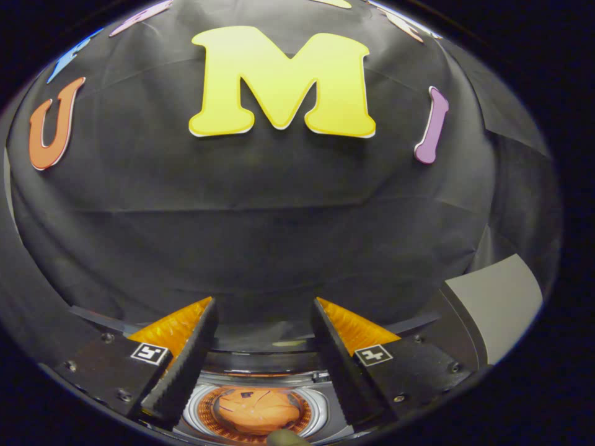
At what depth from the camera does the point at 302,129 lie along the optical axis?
340 millimetres

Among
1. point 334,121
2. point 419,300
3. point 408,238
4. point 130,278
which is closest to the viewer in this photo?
point 334,121

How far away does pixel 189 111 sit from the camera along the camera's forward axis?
27.0 cm

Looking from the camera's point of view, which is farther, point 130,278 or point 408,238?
point 408,238

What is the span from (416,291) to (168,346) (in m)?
0.905

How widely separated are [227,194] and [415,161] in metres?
0.480

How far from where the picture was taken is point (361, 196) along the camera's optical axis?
0.454 metres

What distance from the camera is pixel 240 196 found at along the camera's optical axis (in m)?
0.384

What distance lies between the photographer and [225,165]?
34.3 centimetres

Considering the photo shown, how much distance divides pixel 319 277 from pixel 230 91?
0.573 m

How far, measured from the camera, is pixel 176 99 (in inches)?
9.72

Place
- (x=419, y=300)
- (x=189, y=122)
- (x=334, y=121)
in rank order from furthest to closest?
1. (x=419, y=300)
2. (x=334, y=121)
3. (x=189, y=122)

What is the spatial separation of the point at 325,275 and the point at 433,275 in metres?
0.528

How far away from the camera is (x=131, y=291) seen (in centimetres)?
45.3

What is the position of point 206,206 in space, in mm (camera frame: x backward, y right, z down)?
(-376, -185, -39)

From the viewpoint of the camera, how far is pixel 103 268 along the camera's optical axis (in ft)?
1.242

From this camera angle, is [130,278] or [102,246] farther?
[130,278]

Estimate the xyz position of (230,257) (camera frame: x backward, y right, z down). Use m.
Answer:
(-0.459, -0.160, 0.096)

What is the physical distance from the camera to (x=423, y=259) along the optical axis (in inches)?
25.13

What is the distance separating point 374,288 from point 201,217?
63.1cm

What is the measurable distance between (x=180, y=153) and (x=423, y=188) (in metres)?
0.618

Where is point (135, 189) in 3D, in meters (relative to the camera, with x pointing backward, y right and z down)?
(-0.313, -0.338, -0.084)

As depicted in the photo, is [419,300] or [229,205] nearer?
[229,205]
